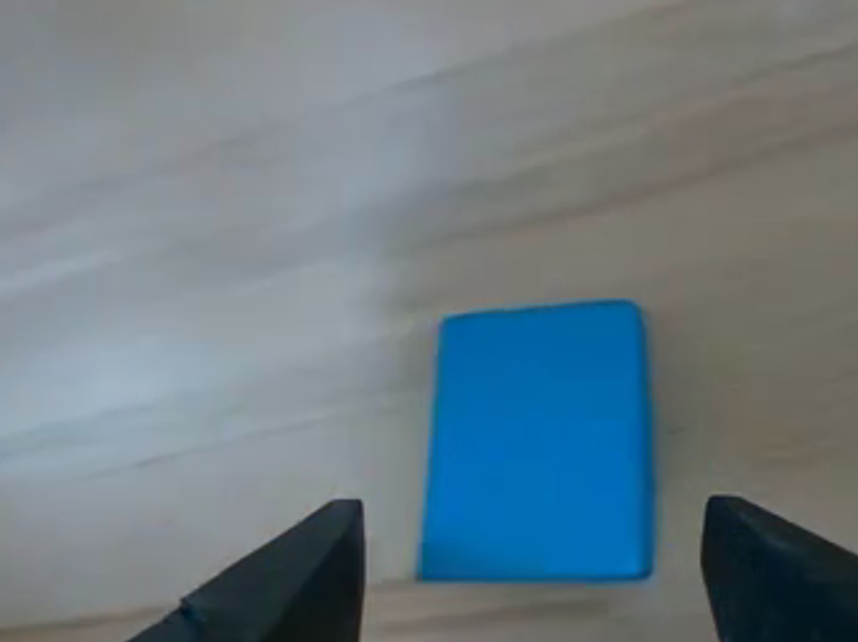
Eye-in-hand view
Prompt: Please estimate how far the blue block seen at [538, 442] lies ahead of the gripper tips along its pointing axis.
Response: 0.6 cm.

